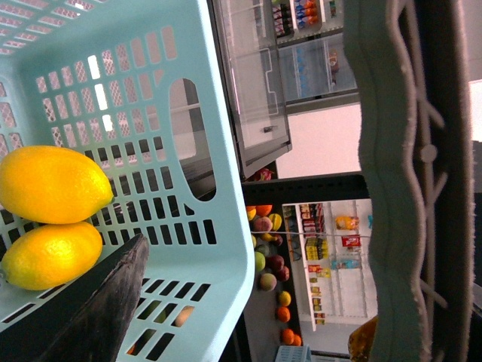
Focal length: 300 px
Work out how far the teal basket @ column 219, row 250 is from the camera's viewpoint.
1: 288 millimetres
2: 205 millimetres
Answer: 1
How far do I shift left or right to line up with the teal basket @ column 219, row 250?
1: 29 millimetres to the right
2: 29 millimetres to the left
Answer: 2
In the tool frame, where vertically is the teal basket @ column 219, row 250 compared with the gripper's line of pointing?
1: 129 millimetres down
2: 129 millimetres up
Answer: 1
